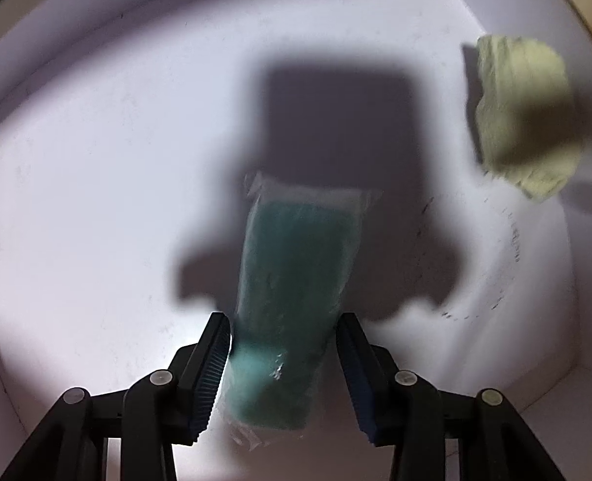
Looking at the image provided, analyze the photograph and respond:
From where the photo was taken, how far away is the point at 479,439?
0.050m

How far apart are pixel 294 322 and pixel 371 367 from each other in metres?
0.036

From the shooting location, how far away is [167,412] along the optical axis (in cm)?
6.2

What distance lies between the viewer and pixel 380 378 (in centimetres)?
7.6

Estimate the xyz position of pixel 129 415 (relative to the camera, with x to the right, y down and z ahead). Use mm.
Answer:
(-38, 41, 54)

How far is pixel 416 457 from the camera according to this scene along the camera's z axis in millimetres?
46

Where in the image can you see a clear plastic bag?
(294, 285)

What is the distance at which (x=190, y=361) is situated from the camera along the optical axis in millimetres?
83

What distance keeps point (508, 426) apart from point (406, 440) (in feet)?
0.096

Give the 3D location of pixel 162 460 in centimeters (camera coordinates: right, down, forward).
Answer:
(-2.7, 4.5, 4.5)

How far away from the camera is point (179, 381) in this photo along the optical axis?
0.238 feet

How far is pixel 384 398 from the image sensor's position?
69mm

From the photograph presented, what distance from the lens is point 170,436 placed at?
57 mm

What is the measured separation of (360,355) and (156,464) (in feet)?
0.222

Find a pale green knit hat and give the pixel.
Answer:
(524,133)

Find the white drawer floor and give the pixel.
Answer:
[92, 201]
